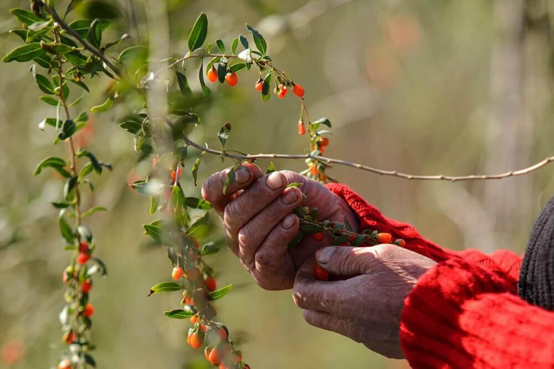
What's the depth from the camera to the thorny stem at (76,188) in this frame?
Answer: 73.5 centimetres
